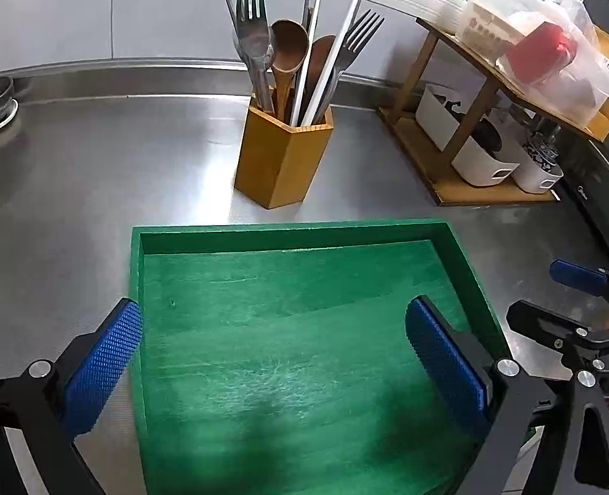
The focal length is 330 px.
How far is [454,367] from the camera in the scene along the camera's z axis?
79mm

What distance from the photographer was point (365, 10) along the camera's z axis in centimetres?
38.3

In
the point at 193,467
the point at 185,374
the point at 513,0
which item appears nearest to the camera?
the point at 193,467

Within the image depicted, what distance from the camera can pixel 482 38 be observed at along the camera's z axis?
0.355 metres

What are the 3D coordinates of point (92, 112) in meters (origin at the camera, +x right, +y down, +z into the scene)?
(-0.281, -0.173, 0.336)

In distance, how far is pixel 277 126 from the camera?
25.6 centimetres

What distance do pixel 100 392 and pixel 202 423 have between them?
14.2cm

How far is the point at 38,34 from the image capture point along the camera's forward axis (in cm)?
25.2

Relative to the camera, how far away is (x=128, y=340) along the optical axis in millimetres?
97

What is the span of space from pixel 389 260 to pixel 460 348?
0.814ft

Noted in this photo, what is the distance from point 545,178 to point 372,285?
48.8 centimetres

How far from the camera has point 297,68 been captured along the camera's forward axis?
0.276 metres

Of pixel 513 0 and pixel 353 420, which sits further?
pixel 513 0

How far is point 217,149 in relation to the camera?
36.0 centimetres

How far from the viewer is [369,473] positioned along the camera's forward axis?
0.202 metres

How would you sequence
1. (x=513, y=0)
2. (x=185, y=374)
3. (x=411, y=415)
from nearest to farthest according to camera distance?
(x=185, y=374) → (x=411, y=415) → (x=513, y=0)

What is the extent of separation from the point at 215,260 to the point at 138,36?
0.329 meters

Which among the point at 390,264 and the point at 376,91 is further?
the point at 376,91

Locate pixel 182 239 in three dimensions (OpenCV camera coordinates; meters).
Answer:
(-0.097, -0.005, 0.246)

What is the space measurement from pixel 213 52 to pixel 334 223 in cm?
31.0

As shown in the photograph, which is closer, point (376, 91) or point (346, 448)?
point (346, 448)

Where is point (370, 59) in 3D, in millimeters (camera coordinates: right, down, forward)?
(115, -305, 465)

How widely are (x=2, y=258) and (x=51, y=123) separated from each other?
208mm
